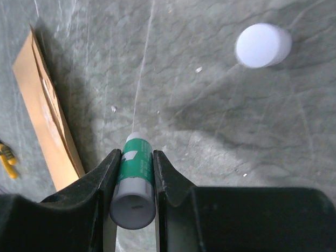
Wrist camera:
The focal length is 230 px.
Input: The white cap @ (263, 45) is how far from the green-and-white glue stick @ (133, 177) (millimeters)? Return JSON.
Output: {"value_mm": 84}
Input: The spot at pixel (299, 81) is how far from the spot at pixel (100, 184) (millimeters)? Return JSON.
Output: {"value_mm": 108}
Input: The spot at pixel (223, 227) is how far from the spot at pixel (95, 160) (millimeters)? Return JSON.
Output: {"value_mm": 248}
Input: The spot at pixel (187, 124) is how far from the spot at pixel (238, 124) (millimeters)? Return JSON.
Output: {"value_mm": 37}
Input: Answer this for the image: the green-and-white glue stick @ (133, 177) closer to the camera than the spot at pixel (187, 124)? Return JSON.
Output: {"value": true}
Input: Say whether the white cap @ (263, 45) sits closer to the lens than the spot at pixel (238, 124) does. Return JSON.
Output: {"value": true}
